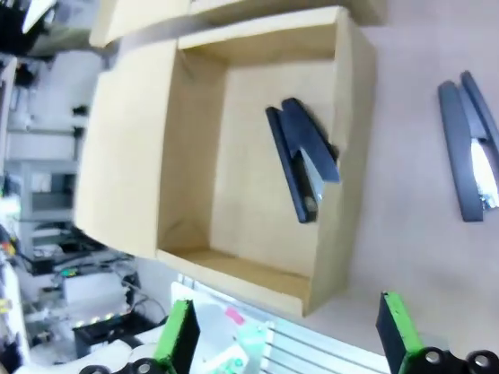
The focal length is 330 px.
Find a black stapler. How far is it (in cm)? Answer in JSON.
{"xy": [308, 160], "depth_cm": 30.1}
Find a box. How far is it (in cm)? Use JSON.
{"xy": [182, 186], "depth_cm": 35.1}
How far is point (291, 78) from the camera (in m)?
0.323
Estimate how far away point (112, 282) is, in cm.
194.5
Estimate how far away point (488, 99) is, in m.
0.220
